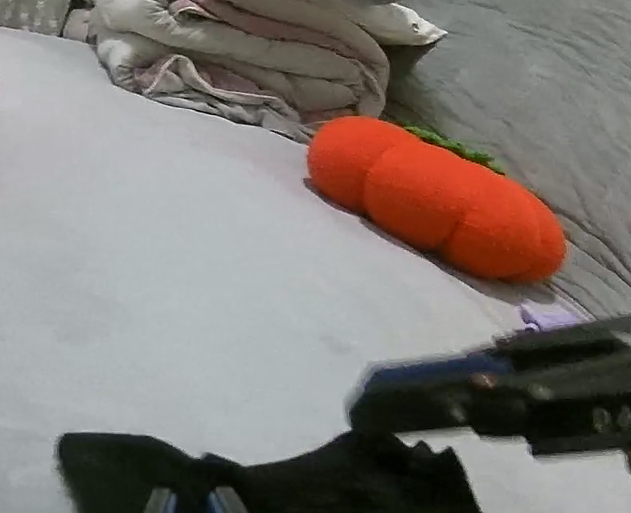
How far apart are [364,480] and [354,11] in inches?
39.24

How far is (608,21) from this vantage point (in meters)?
1.005

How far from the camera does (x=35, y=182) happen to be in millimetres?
454

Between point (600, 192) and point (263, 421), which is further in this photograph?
point (600, 192)

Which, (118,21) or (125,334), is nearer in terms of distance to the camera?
(125,334)

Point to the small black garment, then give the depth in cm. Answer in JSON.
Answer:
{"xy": [320, 480], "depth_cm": 26.3}

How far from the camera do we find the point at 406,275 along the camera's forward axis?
2.100 feet

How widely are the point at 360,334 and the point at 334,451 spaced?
170mm

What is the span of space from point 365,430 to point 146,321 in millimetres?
177

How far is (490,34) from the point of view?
118.1 cm

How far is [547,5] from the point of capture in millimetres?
1107

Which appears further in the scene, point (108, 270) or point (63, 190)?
point (63, 190)

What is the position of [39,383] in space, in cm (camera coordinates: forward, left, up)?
(24.8, 12.5, -5.6)

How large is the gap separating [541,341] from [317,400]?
15.5cm

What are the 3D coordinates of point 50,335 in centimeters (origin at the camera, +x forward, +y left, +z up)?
(28.4, 13.5, -3.8)

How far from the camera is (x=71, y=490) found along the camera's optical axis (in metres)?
0.198

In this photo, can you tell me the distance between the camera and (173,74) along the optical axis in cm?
97.5

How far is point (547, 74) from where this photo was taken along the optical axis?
1.066 meters
